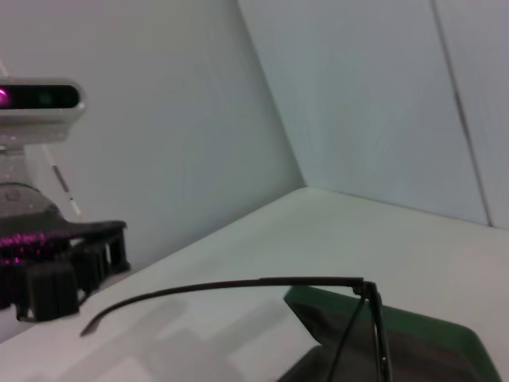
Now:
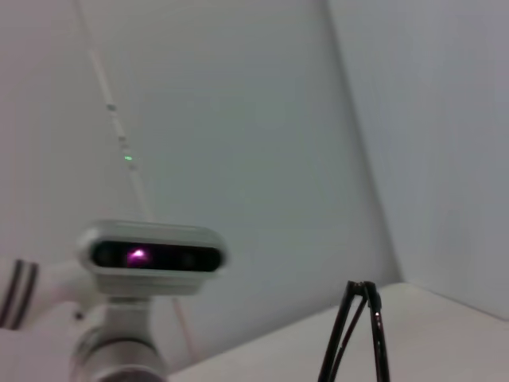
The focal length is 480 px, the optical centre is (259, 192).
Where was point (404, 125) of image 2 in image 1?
[285, 30]
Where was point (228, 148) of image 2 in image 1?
[110, 62]
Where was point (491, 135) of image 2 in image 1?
[359, 30]
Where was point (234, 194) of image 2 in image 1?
[122, 111]
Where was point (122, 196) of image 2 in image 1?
out of view
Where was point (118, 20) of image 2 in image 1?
out of view
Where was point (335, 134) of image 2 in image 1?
[221, 45]
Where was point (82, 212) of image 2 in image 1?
out of view
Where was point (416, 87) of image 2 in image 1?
out of view
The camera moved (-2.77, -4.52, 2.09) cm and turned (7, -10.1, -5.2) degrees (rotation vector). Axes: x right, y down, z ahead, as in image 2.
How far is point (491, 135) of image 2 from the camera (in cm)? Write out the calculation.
Same point in image 1: (359, 30)
Lens distortion: small
With the camera's turn undone = (359, 30) rotated by (-7, 10.1, 5.2) degrees = (459, 100)
Parallax in y = 100 - 135 = -35 px
Pixels from centre = 100 - 192 = -92 px
Depth = (focal length · move down - pixels from centre · move ahead) / parallax = (480 · (-4.52) - (-92) · 2.09) / (-35) = (-2169.6 - (-192.28)) / (-35) = -1977.32 / (-35) = 56.5 cm
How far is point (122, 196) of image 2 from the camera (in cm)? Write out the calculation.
Same point in image 1: out of view, so can't triangulate
Depth ≈ 68.3 cm
